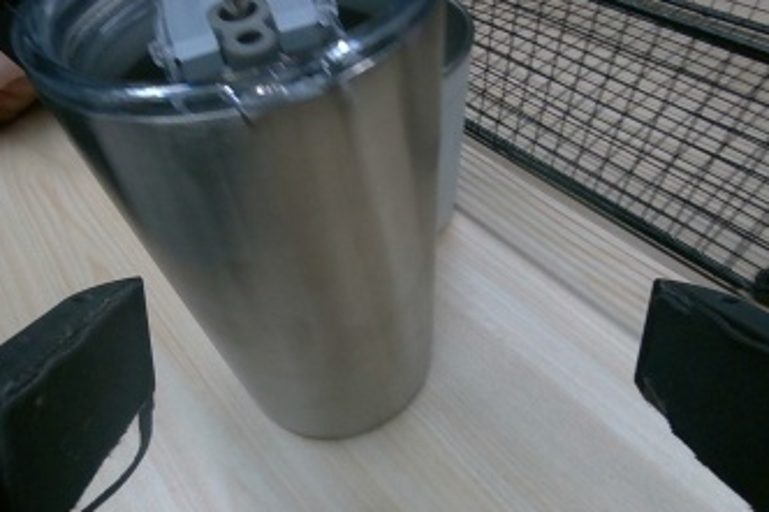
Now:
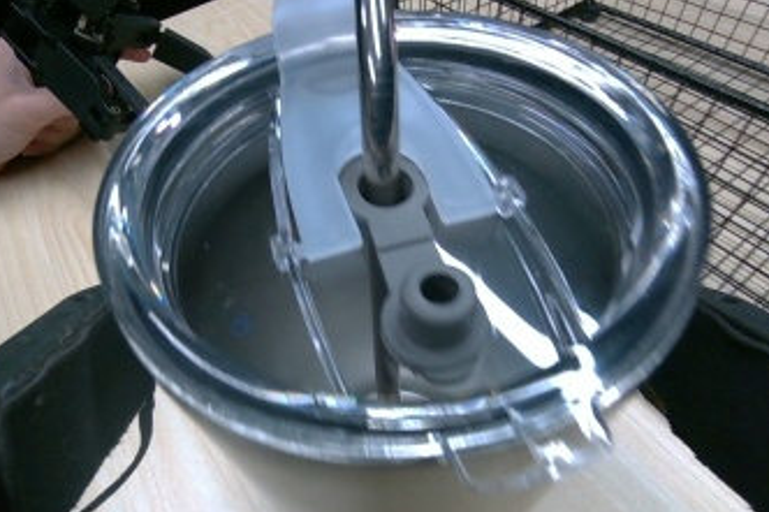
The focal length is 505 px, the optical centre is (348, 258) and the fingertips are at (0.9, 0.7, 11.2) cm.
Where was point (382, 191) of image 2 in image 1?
[234, 11]
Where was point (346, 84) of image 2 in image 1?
out of view
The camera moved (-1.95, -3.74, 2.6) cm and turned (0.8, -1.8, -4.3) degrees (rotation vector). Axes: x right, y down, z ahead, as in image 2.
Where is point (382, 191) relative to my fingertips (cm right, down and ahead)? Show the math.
Same point in image 1: (234, 11)
Lens distortion: small
With the camera's turn undone = (234, 11) rotated by (-0.8, 1.8, 4.3) degrees = (270, 14)
Parallax in y = 14 - 191 = -177 px
Pixels from centre = 14 - 258 = -244 px
Depth = (focal length * move down - pixels from centre * move ahead) / parallax = (505 * (-3.74) - (-244) * 2.6) / (-177) = (-1888.7 - (-634.4)) / (-177) = -1254.3 / (-177) = 7.1 cm
Right of the camera = (x - centre x) * depth / focal length = (382 - 348) * 7.1 / 505 = 0.5 cm
Down from the camera = (y - centre y) * depth / focal length = (191 - 258) * 7.1 / 505 = -0.9 cm
From the fingertips = (right, down, depth) - fingertips = (0.5, -0.9, 7.1) - (0.9, 0.7, 11.2) = (-0.4, -1.6, -4.1) cm
Between the fingers? no
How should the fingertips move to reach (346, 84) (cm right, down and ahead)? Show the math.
Same point in image 1: out of view, so can't triangulate
Depth by eye: about 8.3 cm
Right of the camera = (x - centre x) * depth / focal length = (346 - 348) * 8.3 / 505 = 0.0 cm
Down from the camera = (y - centre y) * depth / focal length = (84 - 258) * 8.3 / 505 = -2.9 cm
From the fingertips = (right, down, depth) - fingertips = (0.0, -2.9, 8.3) - (0.9, 0.7, 11.2) = (-0.9, -3.6, -2.9) cm
Between the fingers? no
